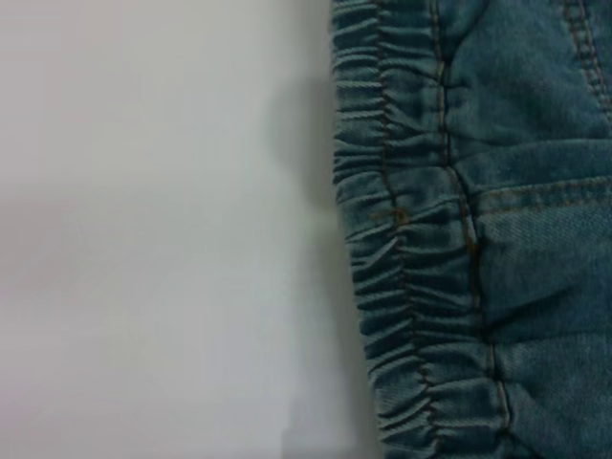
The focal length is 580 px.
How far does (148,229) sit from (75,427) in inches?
2.79

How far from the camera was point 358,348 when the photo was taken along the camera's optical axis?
0.20m

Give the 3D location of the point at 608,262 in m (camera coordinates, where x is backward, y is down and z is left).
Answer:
(-0.180, 0.009, -0.095)

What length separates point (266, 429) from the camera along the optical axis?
0.19 meters

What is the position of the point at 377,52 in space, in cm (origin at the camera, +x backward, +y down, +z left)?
(-21.3, -6.6, -2.9)

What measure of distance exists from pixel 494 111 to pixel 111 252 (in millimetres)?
145

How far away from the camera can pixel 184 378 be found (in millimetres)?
197

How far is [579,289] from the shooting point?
183 mm

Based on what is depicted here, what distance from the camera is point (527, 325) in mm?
185

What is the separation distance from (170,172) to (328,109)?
0.06 meters

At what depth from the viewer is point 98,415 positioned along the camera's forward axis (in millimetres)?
197

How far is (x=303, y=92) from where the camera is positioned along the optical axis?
21.9cm

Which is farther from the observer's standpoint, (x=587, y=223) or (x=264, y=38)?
(x=264, y=38)

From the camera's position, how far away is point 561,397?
7.07 inches

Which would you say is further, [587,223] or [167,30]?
[167,30]

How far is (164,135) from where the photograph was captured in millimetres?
219

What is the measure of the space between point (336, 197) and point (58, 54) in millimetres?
124

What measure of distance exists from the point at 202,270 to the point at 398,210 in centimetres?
7.1

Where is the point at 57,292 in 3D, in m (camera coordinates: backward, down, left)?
(-0.208, 0.021, 0.085)

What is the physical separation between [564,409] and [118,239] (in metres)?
0.16
